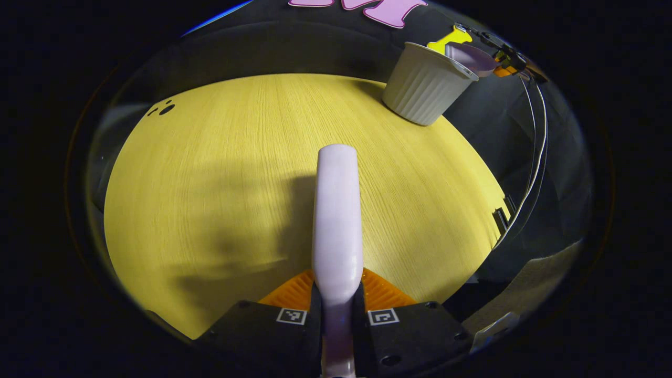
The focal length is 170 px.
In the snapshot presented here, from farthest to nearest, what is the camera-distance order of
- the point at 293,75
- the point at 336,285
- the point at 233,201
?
the point at 293,75 → the point at 233,201 → the point at 336,285

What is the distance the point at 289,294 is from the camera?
0.087 m

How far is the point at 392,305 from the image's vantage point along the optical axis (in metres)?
0.074

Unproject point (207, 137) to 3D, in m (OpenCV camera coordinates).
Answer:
(-0.207, -0.099, 0.198)

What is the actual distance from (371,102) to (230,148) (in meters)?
0.343

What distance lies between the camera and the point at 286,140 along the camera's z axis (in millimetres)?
232

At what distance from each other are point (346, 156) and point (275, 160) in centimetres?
11.5

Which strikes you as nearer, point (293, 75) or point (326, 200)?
point (326, 200)

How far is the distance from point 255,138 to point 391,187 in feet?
0.719

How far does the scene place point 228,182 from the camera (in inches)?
7.04

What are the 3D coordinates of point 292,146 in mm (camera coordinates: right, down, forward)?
(-63, -75, 229)

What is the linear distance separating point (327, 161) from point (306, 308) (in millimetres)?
123

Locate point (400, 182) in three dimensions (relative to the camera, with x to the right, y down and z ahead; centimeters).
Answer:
(10.0, -1.6, 24.5)

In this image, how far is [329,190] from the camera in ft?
0.407

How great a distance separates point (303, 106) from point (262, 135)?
0.387ft

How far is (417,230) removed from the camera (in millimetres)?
210

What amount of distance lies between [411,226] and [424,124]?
1.018 feet

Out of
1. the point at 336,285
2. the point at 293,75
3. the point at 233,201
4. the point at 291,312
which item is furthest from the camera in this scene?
the point at 293,75

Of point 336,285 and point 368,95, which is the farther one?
point 368,95

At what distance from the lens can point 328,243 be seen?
0.346 ft

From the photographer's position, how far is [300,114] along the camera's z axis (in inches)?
10.60

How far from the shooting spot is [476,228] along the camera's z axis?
9.63 inches

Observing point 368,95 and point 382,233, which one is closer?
point 382,233
